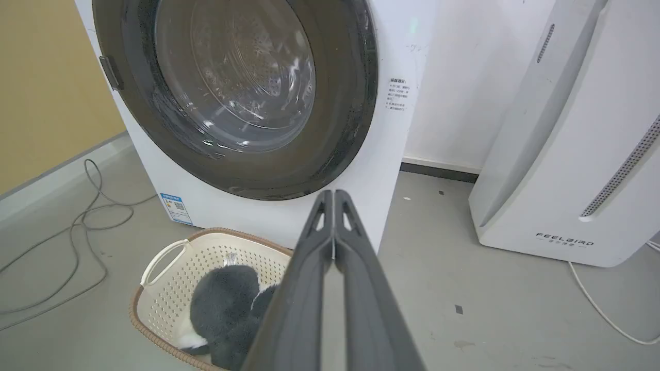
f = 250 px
**Question:** How much more distant than the spot at x=328, y=158 is the spot at x=555, y=339? I need it in m. Leave out the unit.
**Answer:** 0.113

**Question:** How much more distant than the spot at x=280, y=34 is the spot at x=179, y=301? I need it in m. Leave out the unit.
**Answer:** 0.128

**Question:** Give me the depth of the spot at x=168, y=236. I need it in m. Leave out the unit.
**Answer:** 0.747

**Question:** How far away from the viewer does the spot at x=141, y=215 sit? I need it in m. Leave out the unit.
**Answer:** 0.815

**Question:** For this image, is the spot at x=490, y=259 less than 1.5 m away from the camera? True or false?
**Answer:** True.

